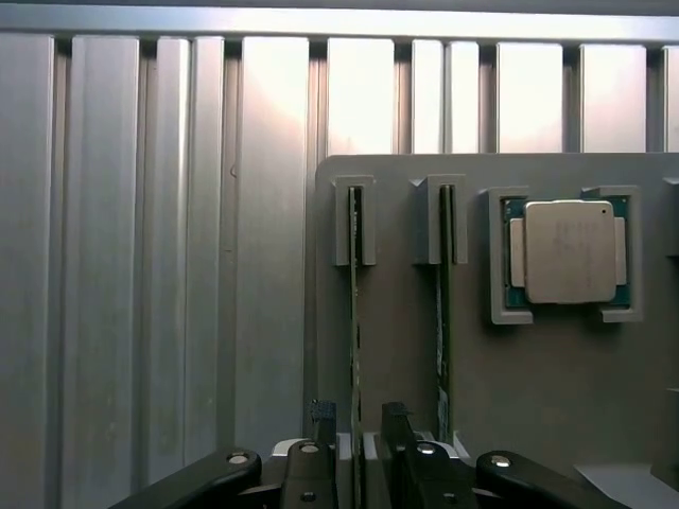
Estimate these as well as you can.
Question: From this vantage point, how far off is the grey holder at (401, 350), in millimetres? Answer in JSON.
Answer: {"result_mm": 185}

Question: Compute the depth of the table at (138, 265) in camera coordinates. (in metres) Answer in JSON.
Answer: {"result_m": 0.193}

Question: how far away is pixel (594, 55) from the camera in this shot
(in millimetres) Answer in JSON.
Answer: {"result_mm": 196}

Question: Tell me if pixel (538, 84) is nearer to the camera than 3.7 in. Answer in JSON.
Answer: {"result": false}

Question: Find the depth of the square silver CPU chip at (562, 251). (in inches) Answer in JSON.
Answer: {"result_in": 6.8}

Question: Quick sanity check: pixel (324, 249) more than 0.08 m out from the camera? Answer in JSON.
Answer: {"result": true}

